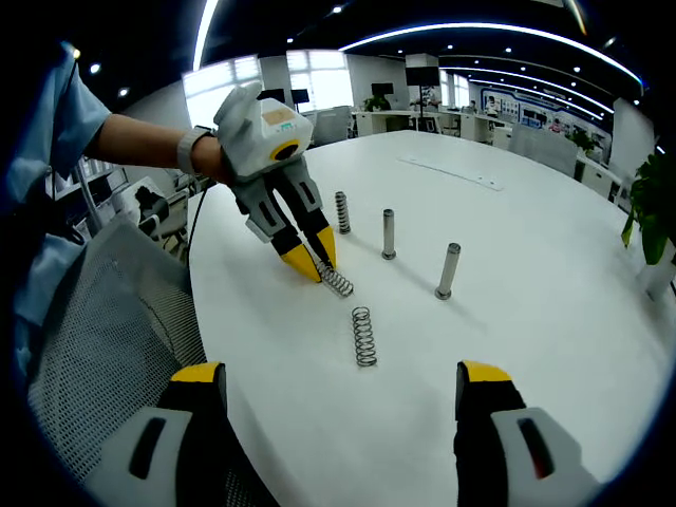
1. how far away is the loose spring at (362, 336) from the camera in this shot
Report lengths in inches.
Roughly 7.1 inches.
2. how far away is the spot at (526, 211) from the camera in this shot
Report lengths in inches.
Roughly 12.3 inches.
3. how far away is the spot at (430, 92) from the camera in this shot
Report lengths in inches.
Roughly 117.4 inches.
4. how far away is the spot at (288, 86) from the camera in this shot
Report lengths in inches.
Roughly 138.0 inches.
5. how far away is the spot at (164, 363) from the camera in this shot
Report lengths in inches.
Roughly 6.7 inches.
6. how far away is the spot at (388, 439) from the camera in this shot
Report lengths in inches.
Roughly 4.5 inches.
